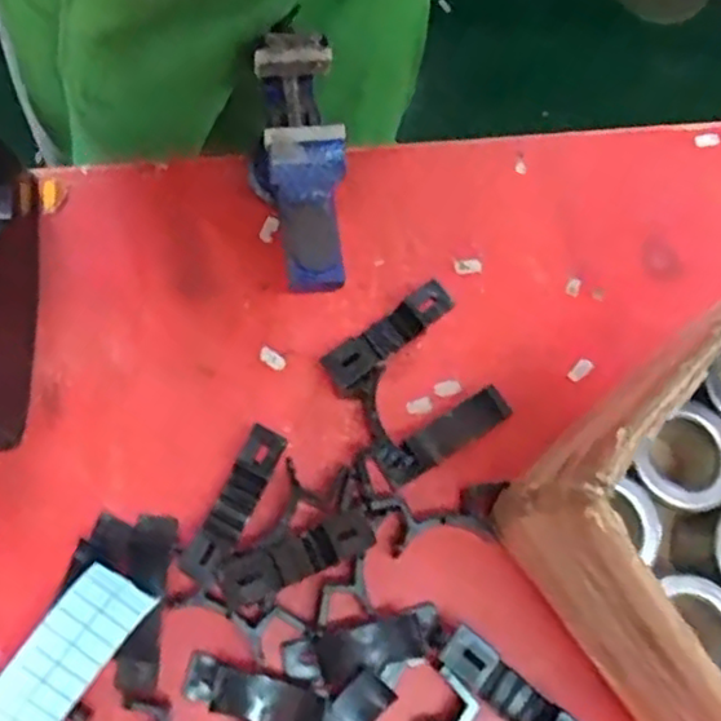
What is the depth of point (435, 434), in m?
0.52
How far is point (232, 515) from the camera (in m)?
0.49
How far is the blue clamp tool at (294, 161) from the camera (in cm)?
55.7
